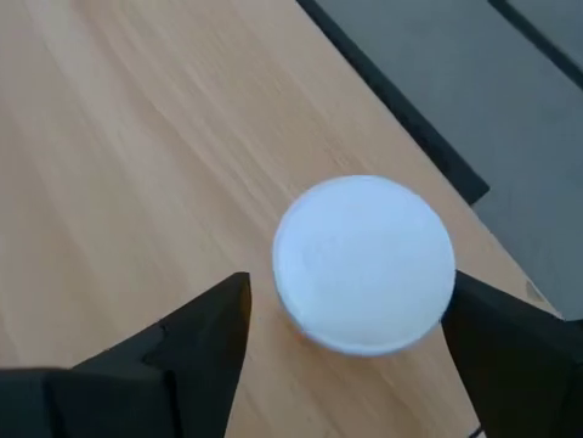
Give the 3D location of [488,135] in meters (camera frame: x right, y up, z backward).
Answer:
(0.654, 0.275, -1.274)

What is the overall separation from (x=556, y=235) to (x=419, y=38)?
32.36 inches

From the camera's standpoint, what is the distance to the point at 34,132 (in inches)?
7.18

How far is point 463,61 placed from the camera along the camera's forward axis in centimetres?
138.3

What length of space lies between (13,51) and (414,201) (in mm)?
210

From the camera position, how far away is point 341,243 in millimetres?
96

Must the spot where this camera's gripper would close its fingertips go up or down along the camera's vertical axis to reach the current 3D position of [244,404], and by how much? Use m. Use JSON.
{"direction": "down", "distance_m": 0.048}

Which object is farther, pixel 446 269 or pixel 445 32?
pixel 445 32

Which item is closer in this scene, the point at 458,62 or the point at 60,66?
the point at 60,66

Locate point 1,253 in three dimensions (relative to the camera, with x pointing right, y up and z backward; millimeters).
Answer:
(-117, -14, -162)

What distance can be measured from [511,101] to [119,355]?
1555mm

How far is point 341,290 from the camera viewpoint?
0.09m

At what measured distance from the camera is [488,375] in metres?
0.08

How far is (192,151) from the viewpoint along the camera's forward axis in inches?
7.14

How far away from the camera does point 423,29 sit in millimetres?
1427

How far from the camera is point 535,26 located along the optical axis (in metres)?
1.49

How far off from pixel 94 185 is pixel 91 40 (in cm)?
8.3

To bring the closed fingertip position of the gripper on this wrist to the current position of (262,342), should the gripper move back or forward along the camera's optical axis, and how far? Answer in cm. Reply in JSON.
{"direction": "forward", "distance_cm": 4.3}

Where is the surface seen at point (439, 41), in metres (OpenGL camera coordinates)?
(0.538, 0.643, -1.409)

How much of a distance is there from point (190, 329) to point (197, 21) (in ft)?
0.62

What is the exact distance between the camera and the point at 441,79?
1347 millimetres

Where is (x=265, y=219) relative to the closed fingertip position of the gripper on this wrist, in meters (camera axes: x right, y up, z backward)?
(-0.026, 0.019, -0.062)

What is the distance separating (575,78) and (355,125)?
5.426 feet

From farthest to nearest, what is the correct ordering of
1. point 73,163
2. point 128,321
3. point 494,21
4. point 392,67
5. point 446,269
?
point 494,21
point 392,67
point 73,163
point 128,321
point 446,269

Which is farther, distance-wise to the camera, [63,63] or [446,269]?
[63,63]

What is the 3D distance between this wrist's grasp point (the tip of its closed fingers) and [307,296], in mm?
19

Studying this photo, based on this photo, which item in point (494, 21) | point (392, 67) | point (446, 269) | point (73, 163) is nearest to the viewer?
point (446, 269)
